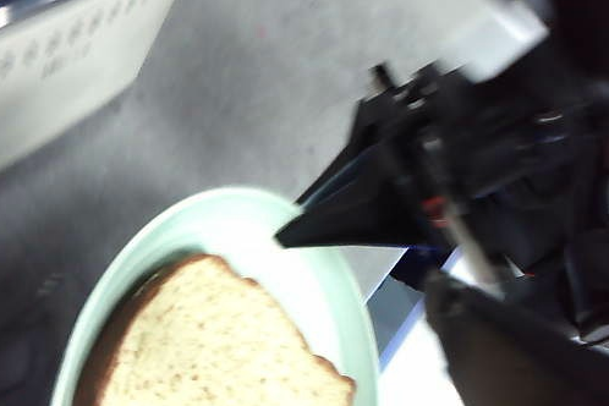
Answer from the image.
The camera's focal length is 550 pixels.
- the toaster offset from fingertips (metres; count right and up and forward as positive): [-0.100, 0.059, 0.130]
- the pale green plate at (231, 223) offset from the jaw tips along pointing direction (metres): 0.100
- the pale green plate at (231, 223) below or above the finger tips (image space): above
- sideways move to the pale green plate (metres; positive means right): -0.008
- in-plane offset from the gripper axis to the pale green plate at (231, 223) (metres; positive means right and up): [-0.008, -0.030]
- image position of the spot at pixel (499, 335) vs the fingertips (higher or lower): lower
